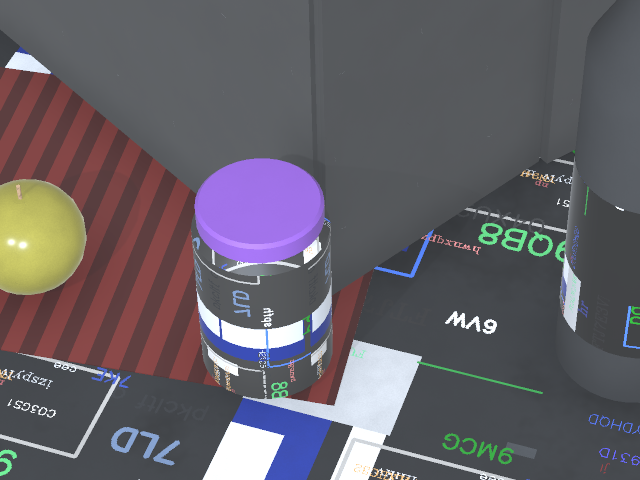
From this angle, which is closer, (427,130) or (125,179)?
(427,130)

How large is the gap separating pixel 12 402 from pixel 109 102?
0.25 m

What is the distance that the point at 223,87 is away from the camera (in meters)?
1.16

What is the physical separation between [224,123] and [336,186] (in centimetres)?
9.2

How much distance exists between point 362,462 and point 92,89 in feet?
1.17

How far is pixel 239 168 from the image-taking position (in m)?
1.09

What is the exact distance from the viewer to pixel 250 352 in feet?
3.62

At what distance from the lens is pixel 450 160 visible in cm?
120.3

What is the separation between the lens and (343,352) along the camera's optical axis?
1.16 meters

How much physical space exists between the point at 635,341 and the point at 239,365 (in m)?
0.23

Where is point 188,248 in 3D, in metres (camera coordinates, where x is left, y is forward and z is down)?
(0.084, 1.227, 0.005)

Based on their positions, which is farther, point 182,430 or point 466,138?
point 466,138

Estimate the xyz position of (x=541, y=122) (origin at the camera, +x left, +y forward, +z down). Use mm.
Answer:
(-144, 1253, -77)

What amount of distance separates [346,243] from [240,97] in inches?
4.39

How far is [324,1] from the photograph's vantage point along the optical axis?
40.54 inches

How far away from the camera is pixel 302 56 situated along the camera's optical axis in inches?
41.96

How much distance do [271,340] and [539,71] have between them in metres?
0.26

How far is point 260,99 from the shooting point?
1.13 meters

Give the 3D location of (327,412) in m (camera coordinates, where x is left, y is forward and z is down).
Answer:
(-0.004, 1.132, 0.102)

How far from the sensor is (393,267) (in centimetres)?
121.4
